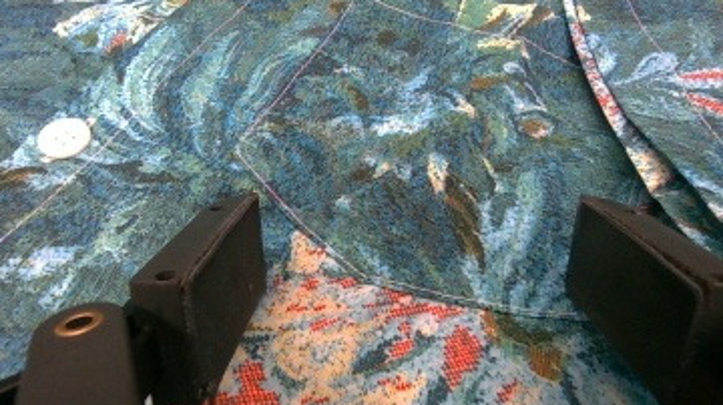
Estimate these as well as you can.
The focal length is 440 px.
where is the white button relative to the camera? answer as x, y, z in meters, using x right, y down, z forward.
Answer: -0.108, -0.018, 0.149
